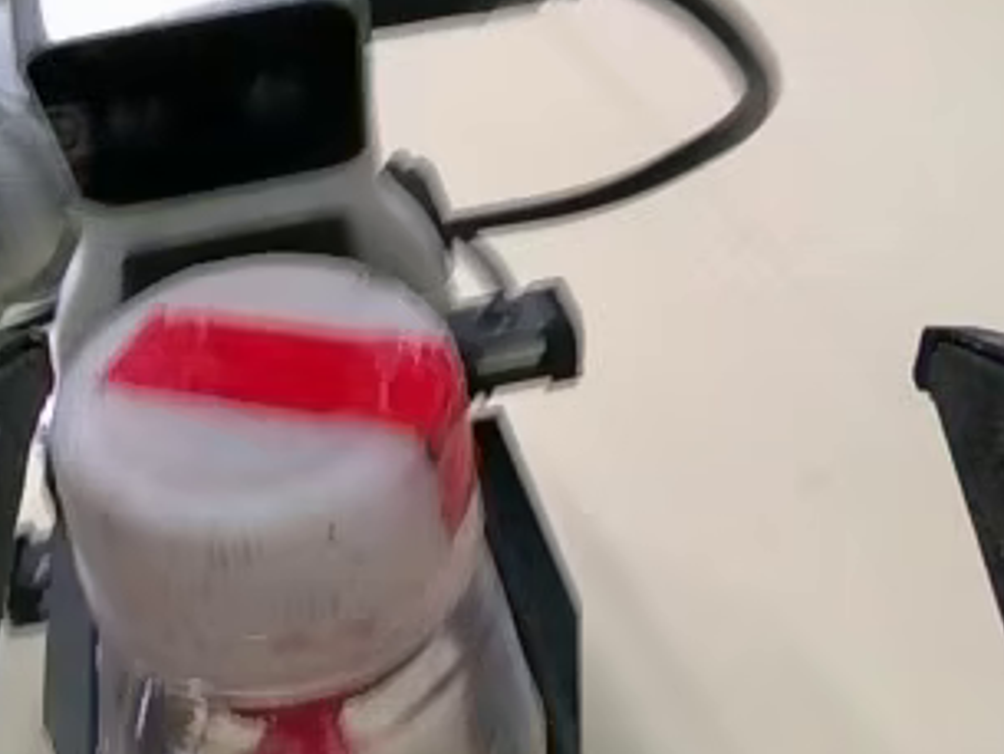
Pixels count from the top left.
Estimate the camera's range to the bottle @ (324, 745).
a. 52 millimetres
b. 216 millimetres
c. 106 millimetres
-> c
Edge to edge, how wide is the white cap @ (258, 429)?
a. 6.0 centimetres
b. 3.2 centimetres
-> b
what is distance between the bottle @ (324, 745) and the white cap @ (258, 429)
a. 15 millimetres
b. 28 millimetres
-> b
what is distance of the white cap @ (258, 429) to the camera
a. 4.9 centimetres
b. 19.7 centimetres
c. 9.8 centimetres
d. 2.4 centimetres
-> c
